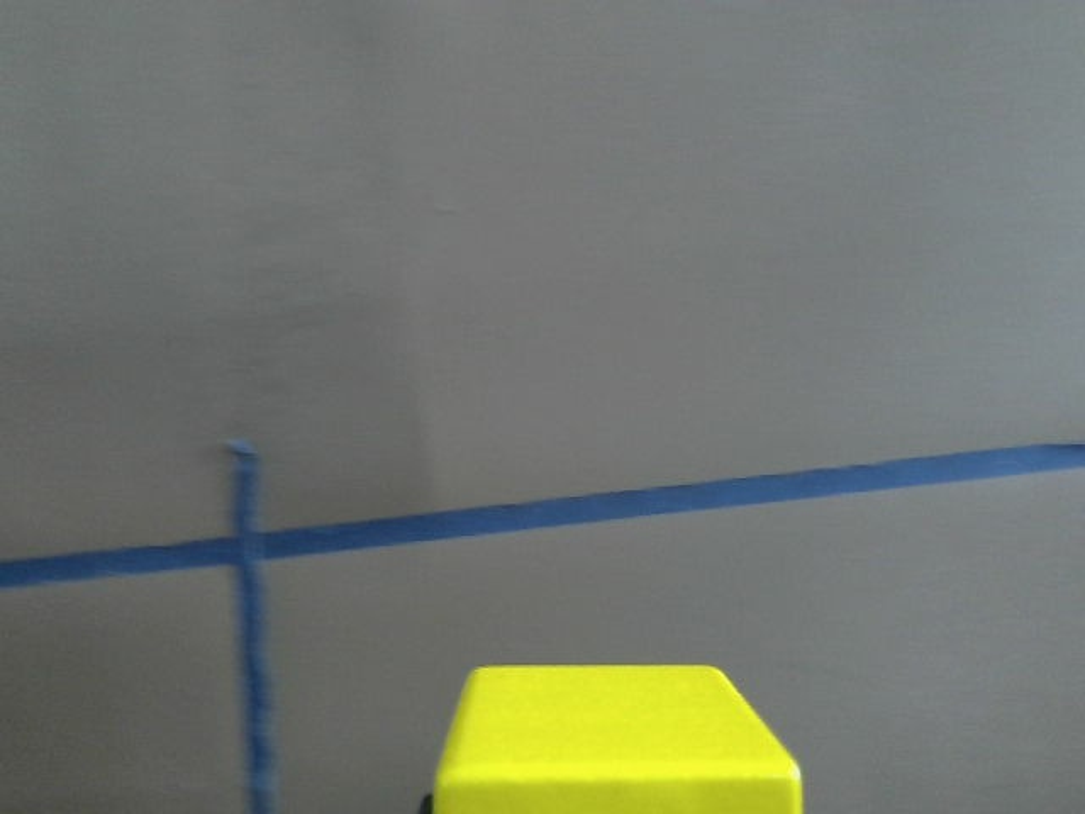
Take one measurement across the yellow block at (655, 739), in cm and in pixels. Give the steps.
Actual span ≈ 4.7 cm
Opposite edges: (448, 739), (777, 739)
Apparent span = 777 - 448 = 329 px
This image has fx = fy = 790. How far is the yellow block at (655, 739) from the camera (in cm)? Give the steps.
Distance = focal length * actual span / apparent span = 790 * 4.7 / 329 = 11.3 cm
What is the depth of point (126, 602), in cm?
26.4
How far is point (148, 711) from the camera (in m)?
0.264
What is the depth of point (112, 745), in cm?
26.3
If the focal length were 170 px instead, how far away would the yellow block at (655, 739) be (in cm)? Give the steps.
Distance = focal length * actual span / apparent span = 170 * 4.7 / 329 = 2.4 cm
